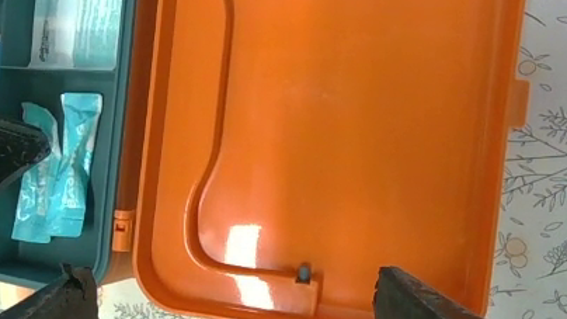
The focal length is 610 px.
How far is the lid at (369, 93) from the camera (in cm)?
26.5
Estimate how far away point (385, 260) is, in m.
0.28
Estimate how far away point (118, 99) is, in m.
0.28
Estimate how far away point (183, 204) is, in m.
0.29
